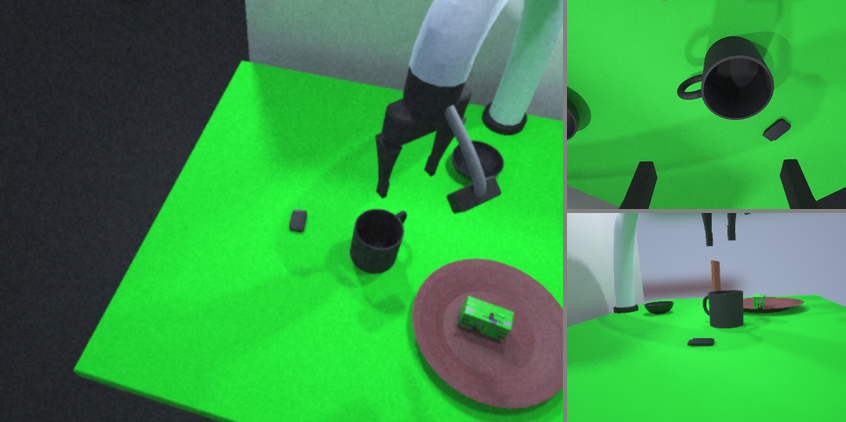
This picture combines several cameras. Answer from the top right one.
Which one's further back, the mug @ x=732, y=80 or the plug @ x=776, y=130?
the plug
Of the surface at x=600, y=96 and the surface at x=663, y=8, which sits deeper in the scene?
the surface at x=600, y=96
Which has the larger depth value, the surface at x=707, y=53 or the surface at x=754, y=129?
the surface at x=754, y=129
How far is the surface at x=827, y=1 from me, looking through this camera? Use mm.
239 mm
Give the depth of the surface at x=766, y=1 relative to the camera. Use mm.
243 mm
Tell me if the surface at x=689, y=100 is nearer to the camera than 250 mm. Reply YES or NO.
NO
